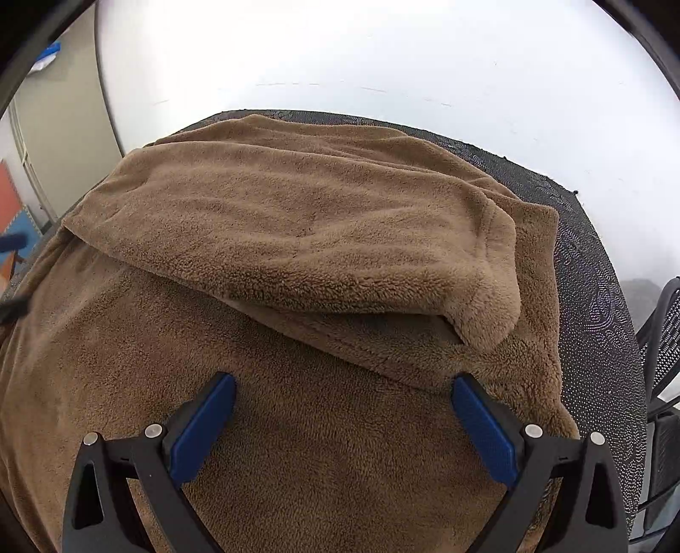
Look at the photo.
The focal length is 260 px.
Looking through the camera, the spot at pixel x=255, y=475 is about 3.2 inches away.
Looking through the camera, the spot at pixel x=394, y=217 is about 5.3 inches away.
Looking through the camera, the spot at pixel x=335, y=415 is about 3.8 inches away.
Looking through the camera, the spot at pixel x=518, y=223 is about 6.2 inches away.
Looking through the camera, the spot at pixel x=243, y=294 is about 3.9 inches away.
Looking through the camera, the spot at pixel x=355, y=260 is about 4.3 inches away.
